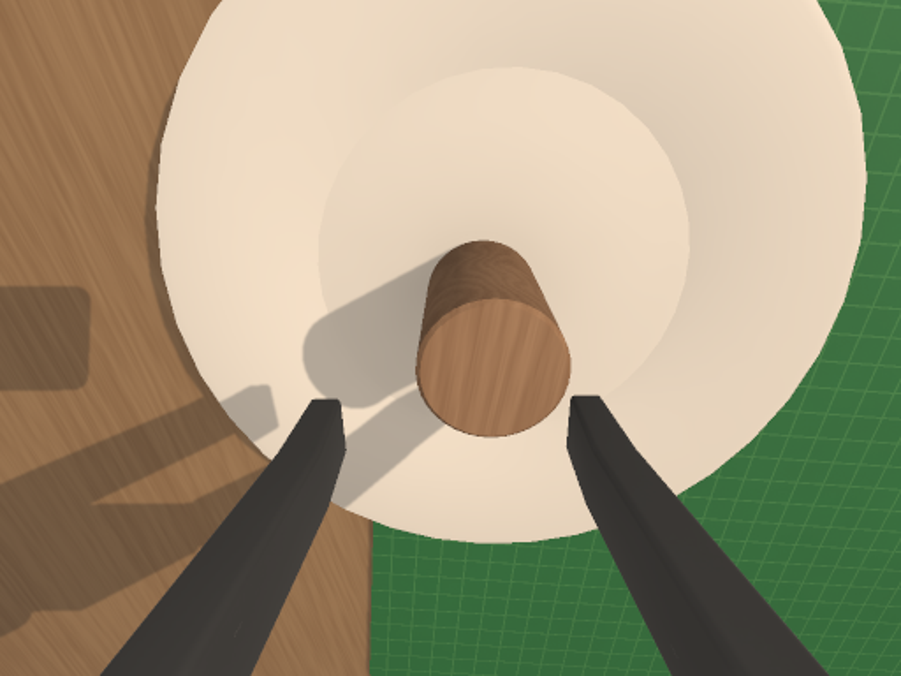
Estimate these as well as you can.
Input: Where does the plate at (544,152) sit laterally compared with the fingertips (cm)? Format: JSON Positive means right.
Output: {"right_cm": 2.8}
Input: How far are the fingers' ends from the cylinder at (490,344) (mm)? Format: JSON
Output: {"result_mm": 31}
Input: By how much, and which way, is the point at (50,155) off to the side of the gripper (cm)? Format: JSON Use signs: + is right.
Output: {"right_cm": -13.1}
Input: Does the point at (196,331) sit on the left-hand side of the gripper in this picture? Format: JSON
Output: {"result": true}
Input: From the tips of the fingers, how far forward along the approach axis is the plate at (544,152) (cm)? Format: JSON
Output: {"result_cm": 5.1}
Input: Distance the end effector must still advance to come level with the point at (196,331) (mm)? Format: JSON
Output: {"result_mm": 40}
